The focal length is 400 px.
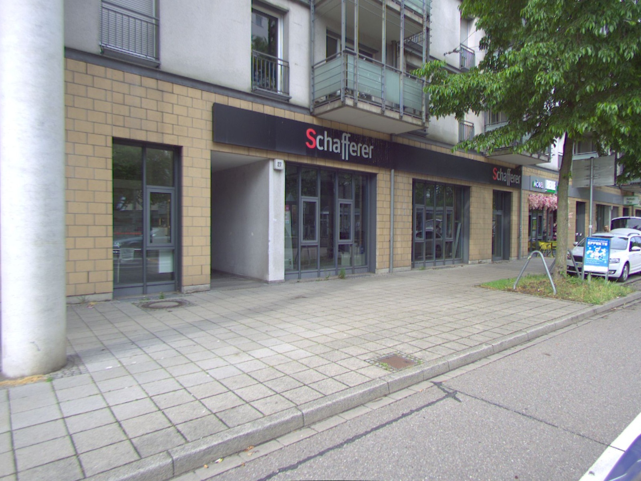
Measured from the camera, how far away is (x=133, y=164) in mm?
11080

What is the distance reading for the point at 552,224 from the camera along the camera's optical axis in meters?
21.2

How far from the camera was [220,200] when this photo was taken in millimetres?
11935

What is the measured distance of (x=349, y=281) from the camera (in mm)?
10148

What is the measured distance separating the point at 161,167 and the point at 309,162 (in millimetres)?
3750

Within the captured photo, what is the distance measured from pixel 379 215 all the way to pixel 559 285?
16.7 ft

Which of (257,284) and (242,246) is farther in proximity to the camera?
(242,246)

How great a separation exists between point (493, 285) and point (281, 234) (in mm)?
5476

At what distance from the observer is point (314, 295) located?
27.2ft

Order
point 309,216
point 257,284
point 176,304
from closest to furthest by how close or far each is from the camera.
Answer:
point 176,304
point 257,284
point 309,216

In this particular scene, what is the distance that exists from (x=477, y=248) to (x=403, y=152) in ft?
18.5

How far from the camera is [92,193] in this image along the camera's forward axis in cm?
735

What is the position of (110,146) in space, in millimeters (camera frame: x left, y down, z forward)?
(4049, -1744, 7809)

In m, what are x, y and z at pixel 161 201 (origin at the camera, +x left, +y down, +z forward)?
(4.00, -0.94, 10.15)

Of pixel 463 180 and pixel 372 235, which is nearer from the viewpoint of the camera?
pixel 372 235

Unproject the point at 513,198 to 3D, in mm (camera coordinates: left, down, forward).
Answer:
(-8621, -1808, 17405)

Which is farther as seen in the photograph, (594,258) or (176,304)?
(594,258)

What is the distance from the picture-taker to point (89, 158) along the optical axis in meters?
7.29

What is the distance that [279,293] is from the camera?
8.56 m

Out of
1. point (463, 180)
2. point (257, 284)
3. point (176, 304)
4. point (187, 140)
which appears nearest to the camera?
point (176, 304)

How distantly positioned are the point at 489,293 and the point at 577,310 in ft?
6.40

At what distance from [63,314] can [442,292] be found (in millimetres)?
7130

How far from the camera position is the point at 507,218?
17632 mm
